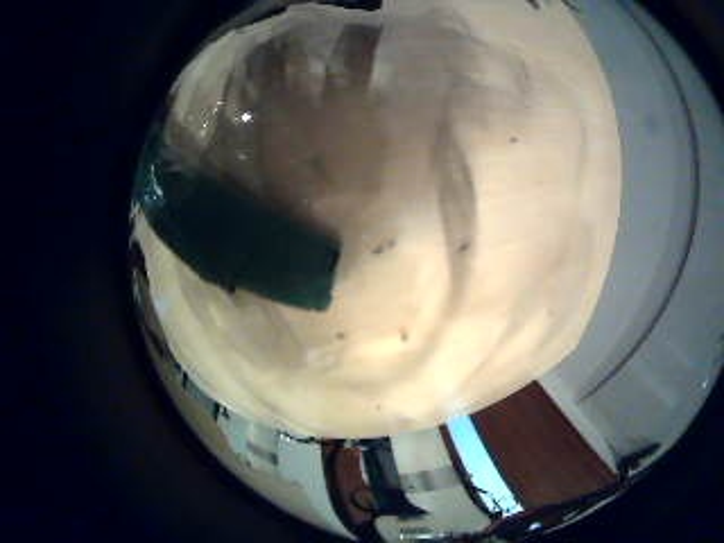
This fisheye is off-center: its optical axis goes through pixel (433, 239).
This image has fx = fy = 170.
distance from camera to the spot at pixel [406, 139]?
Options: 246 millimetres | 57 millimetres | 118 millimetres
57 millimetres
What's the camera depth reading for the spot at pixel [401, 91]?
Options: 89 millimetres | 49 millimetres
49 millimetres
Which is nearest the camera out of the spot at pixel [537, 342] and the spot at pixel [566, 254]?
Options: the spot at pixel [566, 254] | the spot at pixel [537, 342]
the spot at pixel [566, 254]
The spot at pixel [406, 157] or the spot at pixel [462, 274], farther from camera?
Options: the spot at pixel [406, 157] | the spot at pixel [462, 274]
the spot at pixel [462, 274]
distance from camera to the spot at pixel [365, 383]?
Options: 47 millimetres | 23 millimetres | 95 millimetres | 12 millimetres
95 millimetres
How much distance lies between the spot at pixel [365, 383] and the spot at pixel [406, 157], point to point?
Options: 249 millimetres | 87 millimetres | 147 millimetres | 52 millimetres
147 millimetres
